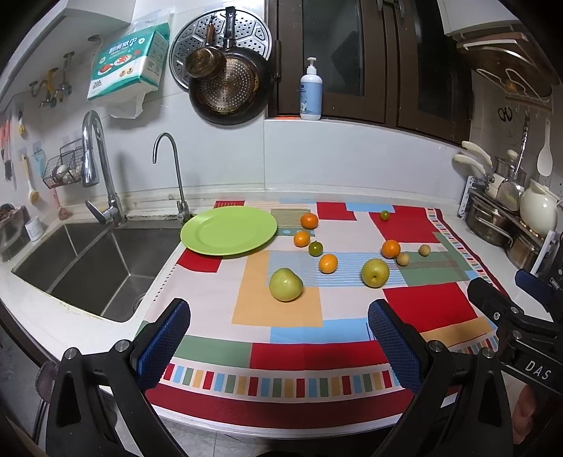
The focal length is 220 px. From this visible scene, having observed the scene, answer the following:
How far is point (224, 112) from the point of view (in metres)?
0.468

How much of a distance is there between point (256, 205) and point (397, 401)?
55.7cm

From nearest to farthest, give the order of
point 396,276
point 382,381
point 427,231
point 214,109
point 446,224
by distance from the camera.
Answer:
point 382,381 < point 396,276 < point 214,109 < point 427,231 < point 446,224

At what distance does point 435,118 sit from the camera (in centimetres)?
51.0

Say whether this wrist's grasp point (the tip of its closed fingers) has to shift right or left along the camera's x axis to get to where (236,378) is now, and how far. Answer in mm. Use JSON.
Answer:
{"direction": "left", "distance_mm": 50}

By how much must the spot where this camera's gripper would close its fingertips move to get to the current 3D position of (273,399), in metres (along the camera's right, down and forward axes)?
(-0.006, 0.142, 0.059)

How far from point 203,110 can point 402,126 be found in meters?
0.601

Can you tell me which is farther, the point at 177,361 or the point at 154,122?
the point at 154,122

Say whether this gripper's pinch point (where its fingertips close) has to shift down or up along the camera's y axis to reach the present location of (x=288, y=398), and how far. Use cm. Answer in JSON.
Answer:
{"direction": "down", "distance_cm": 14.1}

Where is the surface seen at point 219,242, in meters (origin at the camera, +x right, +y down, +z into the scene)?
(-0.127, 0.006, 0.450)

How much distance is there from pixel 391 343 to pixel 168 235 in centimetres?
58.6

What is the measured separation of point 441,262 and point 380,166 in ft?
1.078

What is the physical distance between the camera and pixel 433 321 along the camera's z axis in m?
0.261

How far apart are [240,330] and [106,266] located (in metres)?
0.573

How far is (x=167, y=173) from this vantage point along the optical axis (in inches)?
23.42

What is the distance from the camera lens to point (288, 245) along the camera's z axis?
44.9 cm

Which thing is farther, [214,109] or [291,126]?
[291,126]

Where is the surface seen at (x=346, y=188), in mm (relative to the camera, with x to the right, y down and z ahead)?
(200, -148, 606)

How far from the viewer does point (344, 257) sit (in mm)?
410

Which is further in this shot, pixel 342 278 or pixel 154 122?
pixel 154 122

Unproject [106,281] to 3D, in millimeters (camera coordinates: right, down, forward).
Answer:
(-560, 139, 530)

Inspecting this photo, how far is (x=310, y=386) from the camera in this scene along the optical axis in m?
0.203

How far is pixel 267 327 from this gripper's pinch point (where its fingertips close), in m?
0.170

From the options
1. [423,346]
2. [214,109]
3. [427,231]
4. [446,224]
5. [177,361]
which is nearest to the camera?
[423,346]

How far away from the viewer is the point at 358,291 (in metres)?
0.332

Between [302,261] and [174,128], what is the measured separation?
1.702 ft

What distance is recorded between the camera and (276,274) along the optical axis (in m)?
0.311
